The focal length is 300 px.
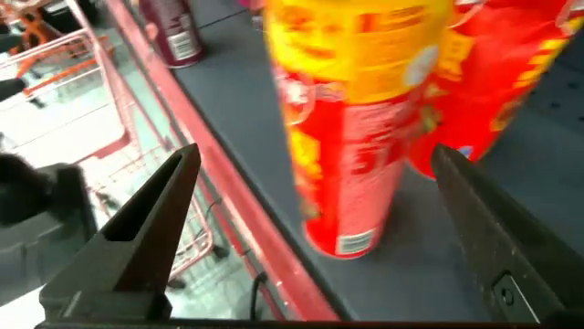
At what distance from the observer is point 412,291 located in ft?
0.71

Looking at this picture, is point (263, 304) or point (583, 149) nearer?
point (583, 149)

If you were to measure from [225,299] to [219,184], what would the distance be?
38.60 inches

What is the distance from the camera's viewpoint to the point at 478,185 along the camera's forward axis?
0.311ft

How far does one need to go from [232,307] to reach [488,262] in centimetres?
120.4

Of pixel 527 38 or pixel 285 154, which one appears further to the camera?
pixel 285 154

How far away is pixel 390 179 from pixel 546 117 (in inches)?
10.52

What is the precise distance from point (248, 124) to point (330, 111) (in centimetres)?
24.3

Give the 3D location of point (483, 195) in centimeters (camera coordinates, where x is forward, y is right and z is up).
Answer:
(9.1, 5.9, -1.0)

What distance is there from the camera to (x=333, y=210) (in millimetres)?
179

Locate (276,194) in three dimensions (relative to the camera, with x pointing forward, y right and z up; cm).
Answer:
(28.8, -1.1, -2.9)

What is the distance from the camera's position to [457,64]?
0.633 ft

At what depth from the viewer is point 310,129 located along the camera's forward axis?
12.6 centimetres

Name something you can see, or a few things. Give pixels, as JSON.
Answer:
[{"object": "cart", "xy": [100, 119]}]

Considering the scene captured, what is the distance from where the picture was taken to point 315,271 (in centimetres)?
24.4

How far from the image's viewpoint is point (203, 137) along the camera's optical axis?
349mm

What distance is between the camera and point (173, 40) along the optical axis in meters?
0.39

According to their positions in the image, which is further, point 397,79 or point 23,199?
point 23,199
